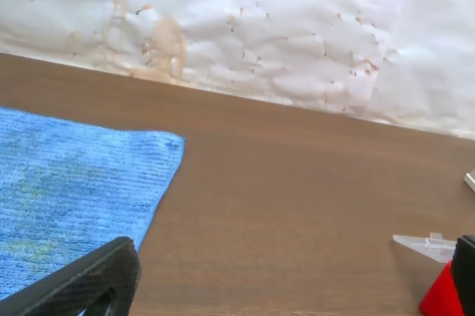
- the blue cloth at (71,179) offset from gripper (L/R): 23.1 centimeters left.
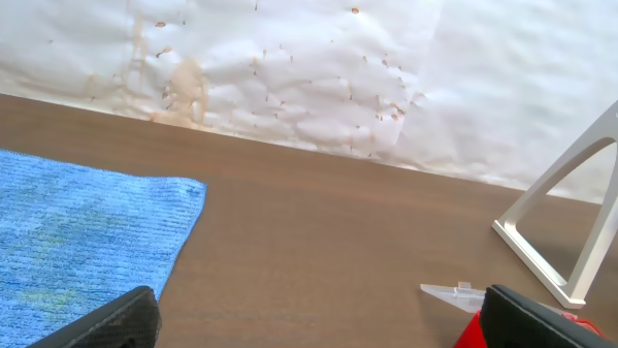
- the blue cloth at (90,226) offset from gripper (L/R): 23.1 centimeters left.
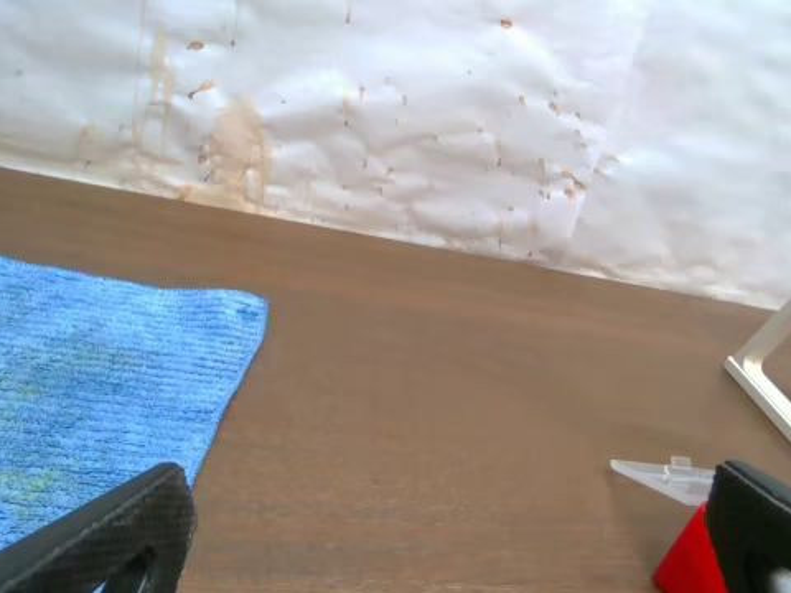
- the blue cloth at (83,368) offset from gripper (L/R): 23.1 centimeters left.
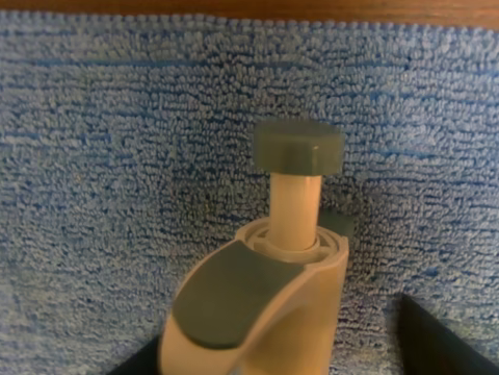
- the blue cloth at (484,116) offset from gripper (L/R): 4.7 centimeters right.
